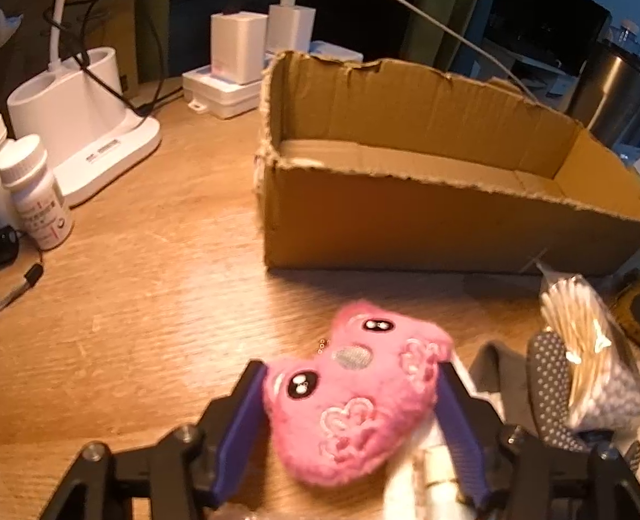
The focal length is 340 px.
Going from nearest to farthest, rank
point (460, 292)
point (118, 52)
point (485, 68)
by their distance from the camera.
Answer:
point (460, 292) → point (118, 52) → point (485, 68)

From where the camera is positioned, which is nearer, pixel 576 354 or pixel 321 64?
pixel 576 354

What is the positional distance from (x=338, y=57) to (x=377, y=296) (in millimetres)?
284

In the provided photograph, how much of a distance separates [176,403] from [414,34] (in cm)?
93.0

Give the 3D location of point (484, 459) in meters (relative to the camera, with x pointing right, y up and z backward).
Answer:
(0.039, -0.048, -0.063)

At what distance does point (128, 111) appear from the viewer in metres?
0.23

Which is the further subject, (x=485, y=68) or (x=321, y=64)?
(x=485, y=68)

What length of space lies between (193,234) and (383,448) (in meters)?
0.14

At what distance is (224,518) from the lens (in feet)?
0.24

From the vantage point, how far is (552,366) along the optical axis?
106 mm

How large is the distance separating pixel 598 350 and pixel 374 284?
11.4cm

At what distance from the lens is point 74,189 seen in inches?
6.52

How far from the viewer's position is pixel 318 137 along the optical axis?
22.5cm

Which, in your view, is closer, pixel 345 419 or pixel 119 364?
pixel 345 419

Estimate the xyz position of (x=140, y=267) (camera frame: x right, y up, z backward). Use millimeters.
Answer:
(-91, -2, -153)

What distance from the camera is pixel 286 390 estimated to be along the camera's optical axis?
0.10 metres

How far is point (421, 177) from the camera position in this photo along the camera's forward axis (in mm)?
108

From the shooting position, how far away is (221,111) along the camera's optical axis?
0.806 feet

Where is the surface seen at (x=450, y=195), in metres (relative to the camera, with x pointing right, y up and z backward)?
(0.047, 0.024, -0.114)

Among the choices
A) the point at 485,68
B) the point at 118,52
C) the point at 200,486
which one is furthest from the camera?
the point at 485,68

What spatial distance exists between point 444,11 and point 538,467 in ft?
3.13

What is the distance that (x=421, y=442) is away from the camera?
0.328 feet

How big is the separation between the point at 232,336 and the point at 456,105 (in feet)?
0.69
